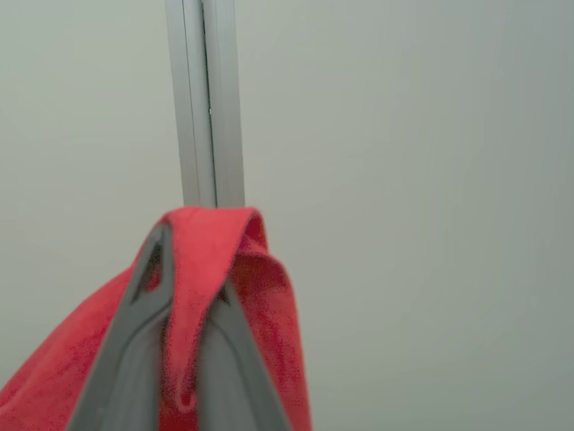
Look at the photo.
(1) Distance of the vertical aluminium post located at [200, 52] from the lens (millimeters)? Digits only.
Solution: 447
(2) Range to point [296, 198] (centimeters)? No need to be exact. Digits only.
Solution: 47
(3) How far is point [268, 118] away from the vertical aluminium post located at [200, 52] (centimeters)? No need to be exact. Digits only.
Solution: 10
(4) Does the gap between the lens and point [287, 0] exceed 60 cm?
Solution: Nope
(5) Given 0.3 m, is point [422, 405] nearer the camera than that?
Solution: Nope
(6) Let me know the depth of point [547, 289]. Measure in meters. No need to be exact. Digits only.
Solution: 0.48
